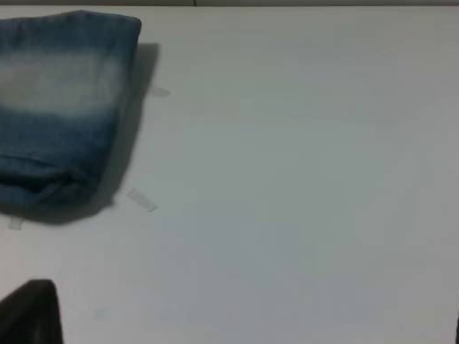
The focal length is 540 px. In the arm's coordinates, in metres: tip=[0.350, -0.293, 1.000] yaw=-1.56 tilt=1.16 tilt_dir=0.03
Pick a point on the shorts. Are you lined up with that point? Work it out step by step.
Shorts: at (44, 103)
Going straight down, the gripper lands: below the picture
Gap right in the picture ≈ -0.178 m
Gap up in the picture ≈ 0.336 m
Picture right, in the arm's axes = (cos(yaw), sin(yaw)) = (cos(-1.56), sin(-1.56)) = (0.011, -1.000)
Picture up, in the arm's axes = (-sin(yaw), cos(yaw)) = (1.000, 0.011)
Move = gap right × picture right + gap up × picture up = -0.178 × (0.011, -1.000) + 0.336 × (1.000, 0.011) = (0.334, 0.182) m
Goal = tip + move = (0.350, -0.293) + (0.334, 0.182) = (0.684, -0.111) m
Length of the move = √(0.334² + 0.182²) = 0.380 m
Lined up (within 0.02 m)? 0.380 ≥ 0.02, so no
